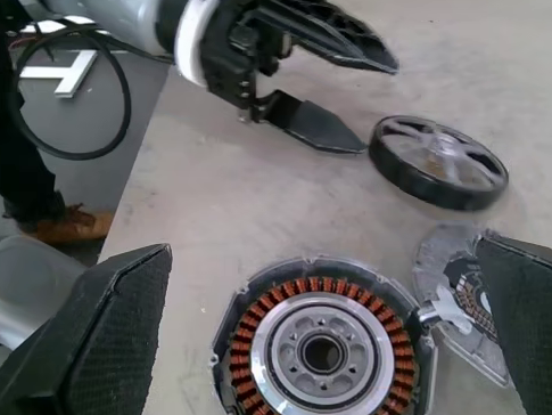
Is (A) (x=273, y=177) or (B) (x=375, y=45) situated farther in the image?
(A) (x=273, y=177)

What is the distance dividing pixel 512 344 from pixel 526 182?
9.80 inches

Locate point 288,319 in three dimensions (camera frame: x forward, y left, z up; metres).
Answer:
(0.199, -0.006, -0.050)

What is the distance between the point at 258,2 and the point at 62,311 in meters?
0.21

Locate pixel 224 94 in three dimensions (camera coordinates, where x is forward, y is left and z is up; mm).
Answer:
(262, 30, 66)

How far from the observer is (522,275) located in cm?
8.2

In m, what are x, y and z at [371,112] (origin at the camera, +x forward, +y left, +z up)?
(0.346, -0.074, 0.073)

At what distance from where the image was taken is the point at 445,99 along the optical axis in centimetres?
35.7

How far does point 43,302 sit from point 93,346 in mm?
380

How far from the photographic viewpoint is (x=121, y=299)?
2.90 inches

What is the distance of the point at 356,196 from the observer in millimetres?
289

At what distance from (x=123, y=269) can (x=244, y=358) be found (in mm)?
122

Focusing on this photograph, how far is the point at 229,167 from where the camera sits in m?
0.31

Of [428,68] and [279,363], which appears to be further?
[428,68]

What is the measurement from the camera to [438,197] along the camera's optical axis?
26.5cm

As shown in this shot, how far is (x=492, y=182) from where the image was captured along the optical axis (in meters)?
0.27

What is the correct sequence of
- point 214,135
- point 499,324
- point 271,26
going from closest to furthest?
point 499,324 → point 271,26 → point 214,135

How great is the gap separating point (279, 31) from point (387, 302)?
0.15 m

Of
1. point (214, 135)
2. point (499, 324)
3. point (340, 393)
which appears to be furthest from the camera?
point (214, 135)

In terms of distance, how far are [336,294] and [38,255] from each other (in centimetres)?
31.2

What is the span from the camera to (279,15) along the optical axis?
0.23 m

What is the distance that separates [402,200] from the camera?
0.29 meters

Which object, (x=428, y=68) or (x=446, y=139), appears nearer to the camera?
(x=446, y=139)
